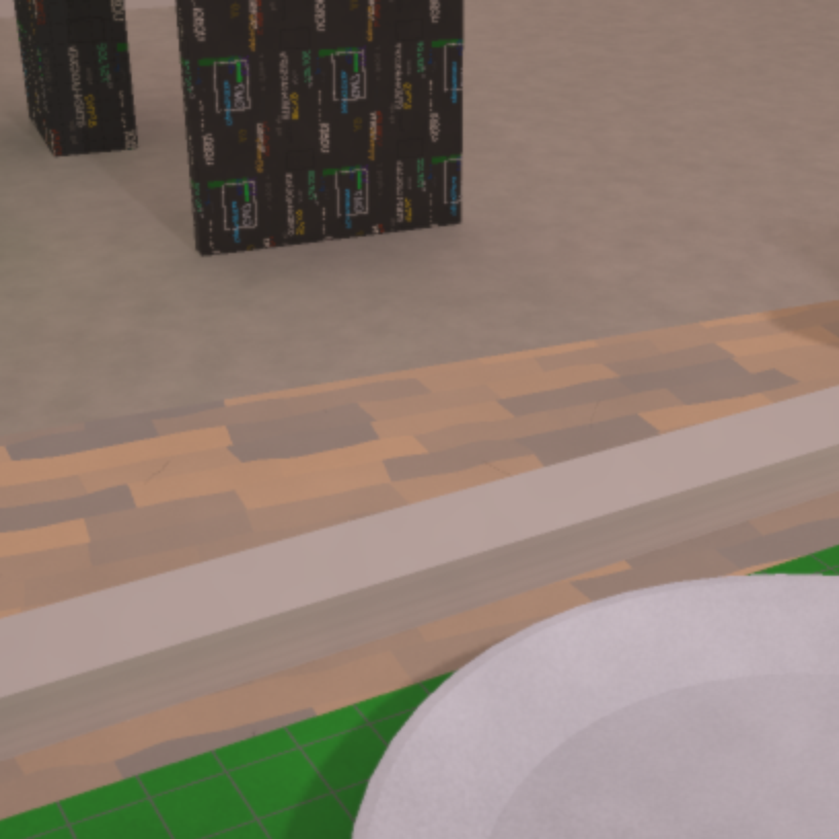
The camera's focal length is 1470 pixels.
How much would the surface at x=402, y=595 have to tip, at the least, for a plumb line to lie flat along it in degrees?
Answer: 0
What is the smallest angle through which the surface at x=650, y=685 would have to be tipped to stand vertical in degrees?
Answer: 62
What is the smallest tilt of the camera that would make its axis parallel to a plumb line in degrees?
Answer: 64
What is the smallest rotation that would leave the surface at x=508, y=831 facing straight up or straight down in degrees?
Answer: 0
